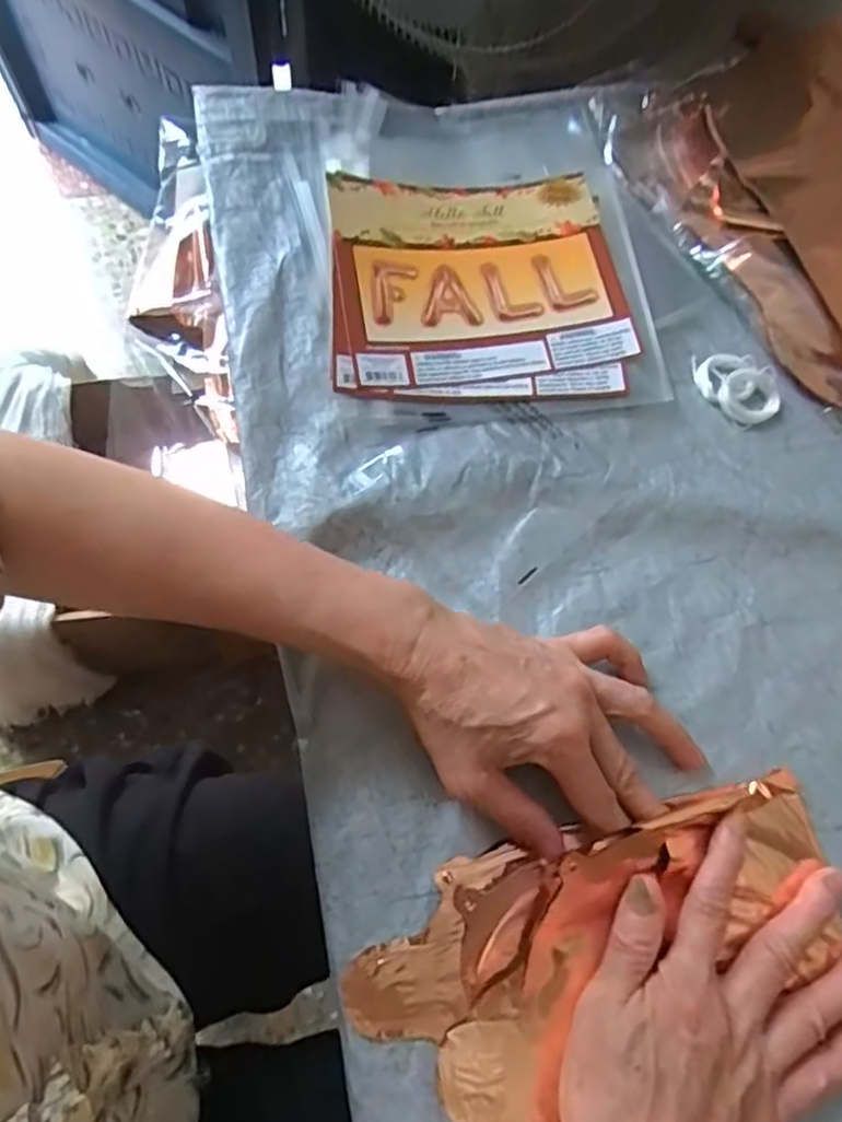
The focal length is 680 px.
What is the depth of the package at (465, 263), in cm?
47.3
